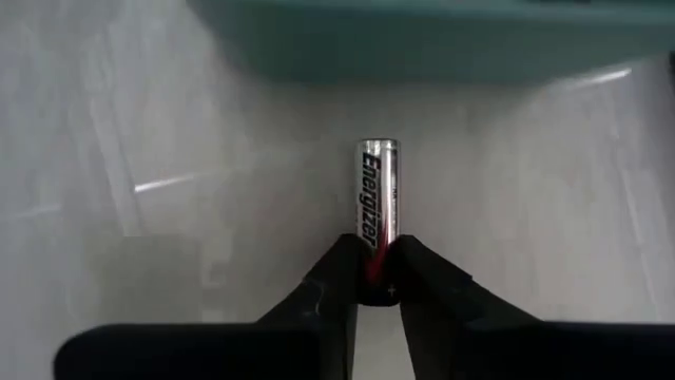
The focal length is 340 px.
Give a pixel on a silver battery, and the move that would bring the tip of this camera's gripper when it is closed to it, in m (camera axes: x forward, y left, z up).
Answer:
[379, 206], offset (-0.021, 0.001, 0.015)

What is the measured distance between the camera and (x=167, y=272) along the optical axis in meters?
0.091

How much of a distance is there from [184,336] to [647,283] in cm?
14.2

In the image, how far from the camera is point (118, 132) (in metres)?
0.088

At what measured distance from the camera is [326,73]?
0.300 feet

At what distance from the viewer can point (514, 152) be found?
0.103 meters

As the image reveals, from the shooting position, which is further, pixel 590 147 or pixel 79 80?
pixel 590 147

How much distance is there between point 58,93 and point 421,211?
102 millimetres

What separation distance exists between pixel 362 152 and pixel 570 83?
0.230 ft

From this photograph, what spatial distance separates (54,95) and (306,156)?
0.216 ft

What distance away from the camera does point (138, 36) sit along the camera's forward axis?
0.089 m

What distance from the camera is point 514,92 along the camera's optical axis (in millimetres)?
102

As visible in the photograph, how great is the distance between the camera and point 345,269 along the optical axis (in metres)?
0.079

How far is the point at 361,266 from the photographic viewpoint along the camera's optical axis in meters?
0.091

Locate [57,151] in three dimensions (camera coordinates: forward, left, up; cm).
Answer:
(8.6, 7.2, 1.0)

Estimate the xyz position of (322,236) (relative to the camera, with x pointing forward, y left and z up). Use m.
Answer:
(0.093, 0.005, -0.012)
